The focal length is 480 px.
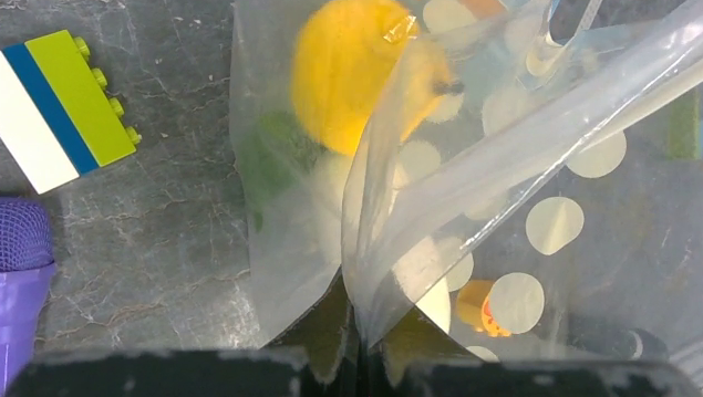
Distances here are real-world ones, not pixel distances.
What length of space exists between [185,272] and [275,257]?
0.054 metres

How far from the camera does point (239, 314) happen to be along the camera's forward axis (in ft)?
1.019

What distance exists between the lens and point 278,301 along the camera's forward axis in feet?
1.017

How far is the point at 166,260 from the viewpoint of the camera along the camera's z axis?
287mm

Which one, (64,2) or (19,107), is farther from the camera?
(64,2)

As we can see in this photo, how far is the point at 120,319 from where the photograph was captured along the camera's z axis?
27.6cm

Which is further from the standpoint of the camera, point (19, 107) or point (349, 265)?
point (19, 107)

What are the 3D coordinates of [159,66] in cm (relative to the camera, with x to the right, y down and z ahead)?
(-11.0, -7.6, 28.1)

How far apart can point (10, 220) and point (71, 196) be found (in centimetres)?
4.9

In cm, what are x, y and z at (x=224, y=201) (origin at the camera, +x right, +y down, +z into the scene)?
(-7.9, 0.2, 30.3)

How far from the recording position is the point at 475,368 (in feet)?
0.109

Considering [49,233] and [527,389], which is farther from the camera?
[49,233]

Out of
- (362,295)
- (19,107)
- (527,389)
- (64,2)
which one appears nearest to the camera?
(527,389)

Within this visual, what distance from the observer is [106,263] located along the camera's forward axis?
10.68 inches

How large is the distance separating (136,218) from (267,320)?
0.338ft

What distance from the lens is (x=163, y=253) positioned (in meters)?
0.286

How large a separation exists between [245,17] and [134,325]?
0.197 meters

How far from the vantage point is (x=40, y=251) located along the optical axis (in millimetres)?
225

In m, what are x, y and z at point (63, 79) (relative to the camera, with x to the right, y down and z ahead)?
(-0.137, -0.057, 0.233)

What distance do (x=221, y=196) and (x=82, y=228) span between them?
77 millimetres

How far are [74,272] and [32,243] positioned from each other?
48mm

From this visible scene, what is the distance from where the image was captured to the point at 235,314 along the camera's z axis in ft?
1.015

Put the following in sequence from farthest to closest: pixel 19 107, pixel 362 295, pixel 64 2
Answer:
pixel 64 2 → pixel 19 107 → pixel 362 295
